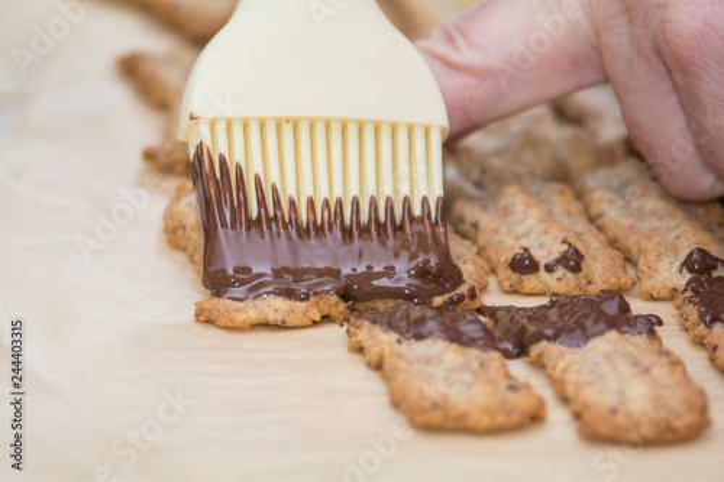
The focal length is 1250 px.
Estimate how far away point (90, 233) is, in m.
0.224
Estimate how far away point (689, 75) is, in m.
0.207
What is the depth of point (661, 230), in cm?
21.5
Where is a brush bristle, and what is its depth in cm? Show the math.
Pixel: (329, 159)
Edge pixels: (190, 145), (442, 174)
Span in pixels = √((442 − 190)² + (174 − 145)²) = 254 px
Actual span ≈ 4.0 cm
Distance = focal length × actual span / span in pixels = 1250 × 4.0 / 254 = 19.7 cm
